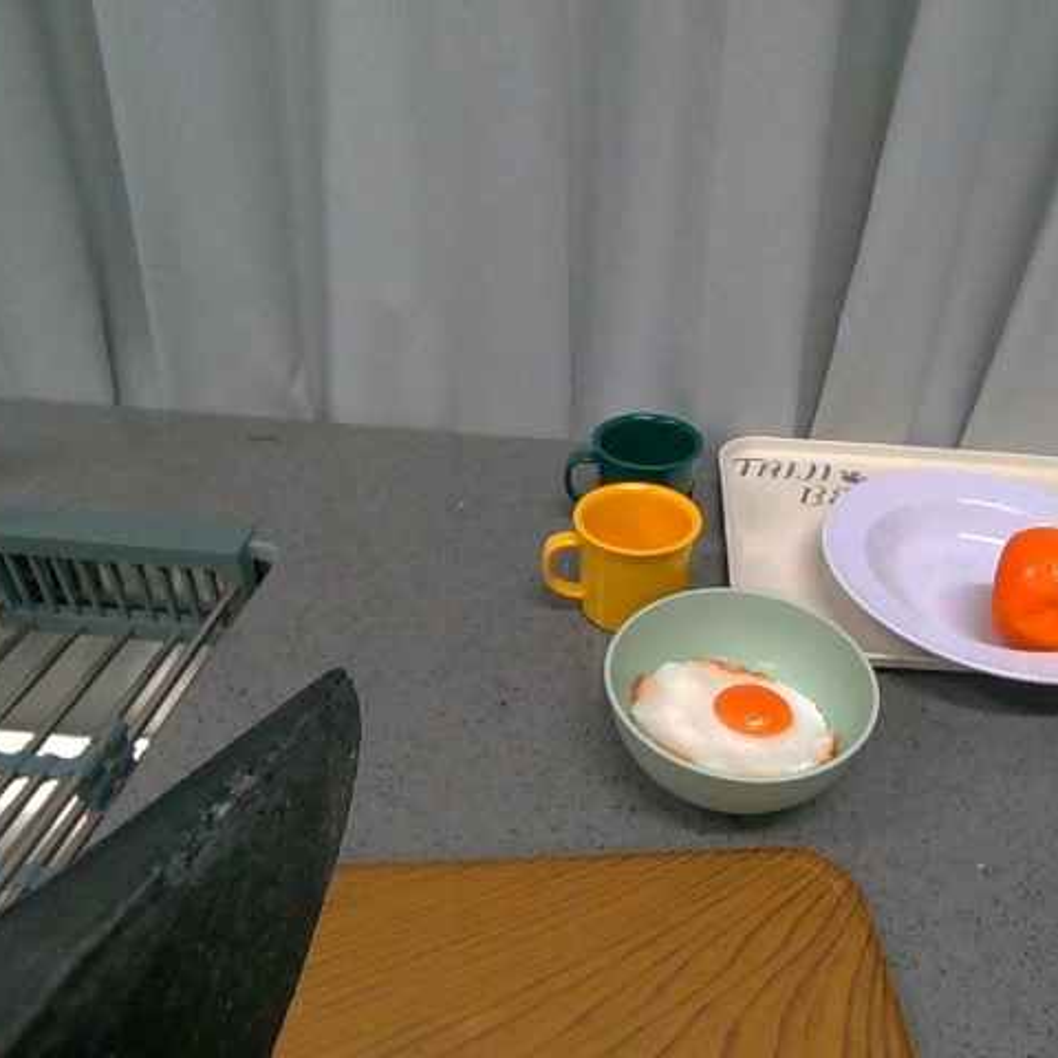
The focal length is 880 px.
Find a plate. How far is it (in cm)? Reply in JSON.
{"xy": [915, 538], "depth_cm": 64.7}
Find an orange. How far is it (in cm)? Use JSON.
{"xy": [1048, 583], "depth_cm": 51.6}
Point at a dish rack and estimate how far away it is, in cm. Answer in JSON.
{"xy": [78, 618], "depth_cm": 62.3}
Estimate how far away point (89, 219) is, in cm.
69.6
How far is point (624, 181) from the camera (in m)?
0.636
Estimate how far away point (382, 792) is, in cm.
43.3
